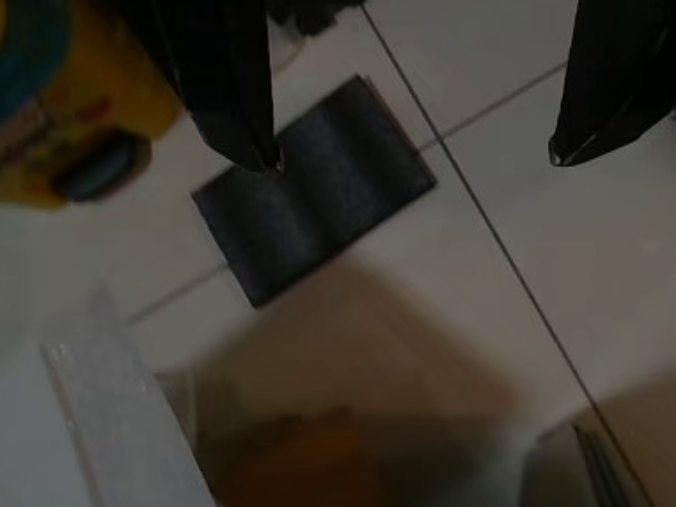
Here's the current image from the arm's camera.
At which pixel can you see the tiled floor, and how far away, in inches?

(501, 266), 28.1 inches

